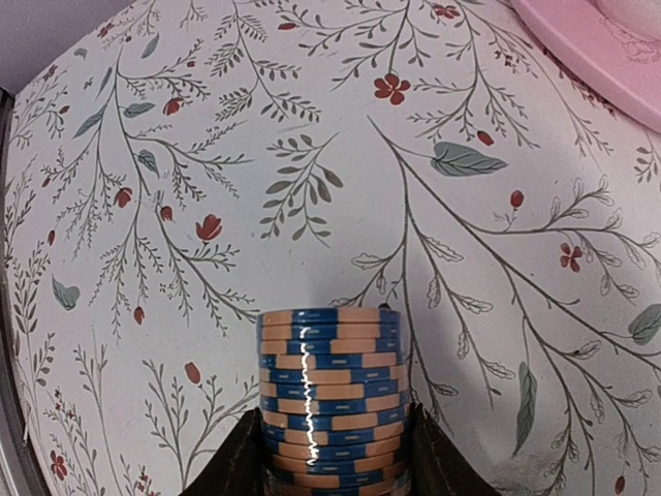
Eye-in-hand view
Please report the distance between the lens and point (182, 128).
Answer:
The depth of point (182, 128) is 162mm.
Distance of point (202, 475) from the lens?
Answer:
The z-distance from the camera to point (202, 475) is 59mm.
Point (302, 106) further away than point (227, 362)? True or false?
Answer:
true
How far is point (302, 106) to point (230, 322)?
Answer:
Point (230, 322) lies at a distance from point (302, 106) of about 101mm.
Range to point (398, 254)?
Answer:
The distance between the lens and point (398, 254) is 129mm.
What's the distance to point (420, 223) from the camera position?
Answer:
Measured from the camera, point (420, 223) is 132mm away.
